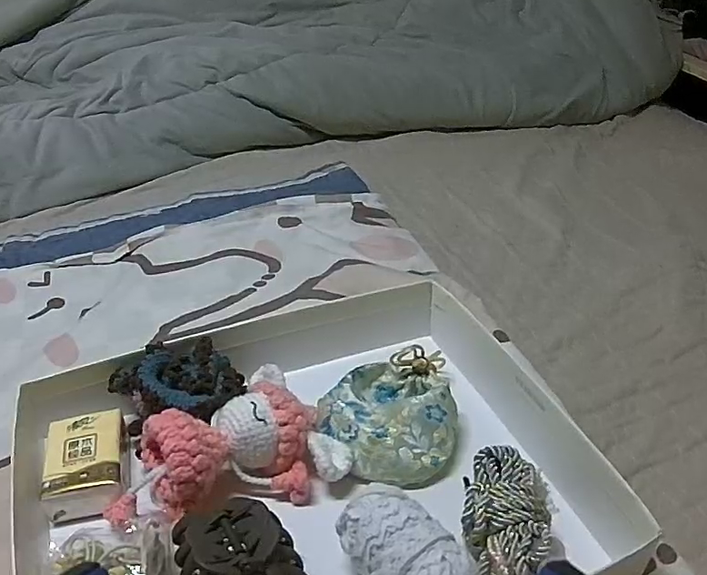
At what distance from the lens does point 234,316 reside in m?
0.548

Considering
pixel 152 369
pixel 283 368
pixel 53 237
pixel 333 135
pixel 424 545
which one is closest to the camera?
pixel 424 545

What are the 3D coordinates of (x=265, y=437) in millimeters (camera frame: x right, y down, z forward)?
(-50, 85, 379)

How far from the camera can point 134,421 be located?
42.5 cm

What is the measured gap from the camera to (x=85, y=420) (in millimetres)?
414

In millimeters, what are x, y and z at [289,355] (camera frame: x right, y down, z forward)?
(-46, 49, 489)

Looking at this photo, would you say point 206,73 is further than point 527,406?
Yes

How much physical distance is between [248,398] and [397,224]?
0.334m

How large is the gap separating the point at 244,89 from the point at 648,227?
52.9cm

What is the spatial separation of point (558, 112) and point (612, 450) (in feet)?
2.200

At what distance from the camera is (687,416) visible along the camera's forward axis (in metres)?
0.474

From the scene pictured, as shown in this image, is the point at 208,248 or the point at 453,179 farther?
the point at 453,179

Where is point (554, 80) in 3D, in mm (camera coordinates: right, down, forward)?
(307, -326, 982)

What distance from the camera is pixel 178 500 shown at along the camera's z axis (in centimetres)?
35.5

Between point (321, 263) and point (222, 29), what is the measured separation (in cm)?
51.5

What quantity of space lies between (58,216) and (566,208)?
0.596 metres

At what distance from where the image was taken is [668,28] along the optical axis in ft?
3.427

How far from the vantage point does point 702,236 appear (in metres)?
0.710

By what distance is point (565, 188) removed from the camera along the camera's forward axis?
2.641 feet

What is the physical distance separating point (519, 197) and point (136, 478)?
55.3cm

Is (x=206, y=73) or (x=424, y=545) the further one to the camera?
(x=206, y=73)

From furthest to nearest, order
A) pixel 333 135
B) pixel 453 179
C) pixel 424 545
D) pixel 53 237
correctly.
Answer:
pixel 333 135 > pixel 453 179 > pixel 53 237 > pixel 424 545

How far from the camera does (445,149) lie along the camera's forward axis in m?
0.895
